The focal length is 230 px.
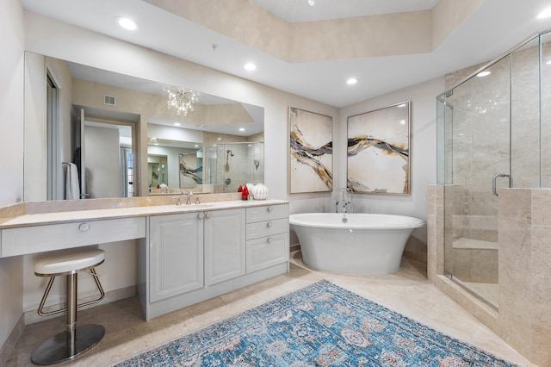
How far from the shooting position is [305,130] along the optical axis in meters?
3.67

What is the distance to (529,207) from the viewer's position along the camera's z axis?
1.49 meters

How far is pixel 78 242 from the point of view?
157 centimetres

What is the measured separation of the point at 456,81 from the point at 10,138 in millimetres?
4262

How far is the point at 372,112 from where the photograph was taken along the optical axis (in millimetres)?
3656

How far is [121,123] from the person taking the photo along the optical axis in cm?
220

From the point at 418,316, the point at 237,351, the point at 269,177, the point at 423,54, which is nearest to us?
the point at 237,351

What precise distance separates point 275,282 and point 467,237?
6.73 ft

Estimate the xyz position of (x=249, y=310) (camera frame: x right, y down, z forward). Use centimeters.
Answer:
(-23, 110, 200)

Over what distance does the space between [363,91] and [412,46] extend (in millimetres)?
1060

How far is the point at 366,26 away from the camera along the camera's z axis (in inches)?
96.5

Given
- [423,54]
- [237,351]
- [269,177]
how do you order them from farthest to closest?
[269,177]
[423,54]
[237,351]

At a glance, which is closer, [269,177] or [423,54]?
[423,54]

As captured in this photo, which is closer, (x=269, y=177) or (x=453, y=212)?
(x=453, y=212)

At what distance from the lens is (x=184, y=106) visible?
2.54 meters

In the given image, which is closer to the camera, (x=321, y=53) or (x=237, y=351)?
(x=237, y=351)

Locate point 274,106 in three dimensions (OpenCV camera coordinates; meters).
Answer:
(-0.02, -1.10, 3.29)

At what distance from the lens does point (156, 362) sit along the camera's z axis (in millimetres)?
1442

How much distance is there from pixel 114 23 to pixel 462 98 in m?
3.45

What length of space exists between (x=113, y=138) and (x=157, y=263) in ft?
4.04

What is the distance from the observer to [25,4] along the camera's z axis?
1716mm

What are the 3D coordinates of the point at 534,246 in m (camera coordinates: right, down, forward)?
(1.65, 0.40, 1.47)

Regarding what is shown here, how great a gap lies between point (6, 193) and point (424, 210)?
4098 mm
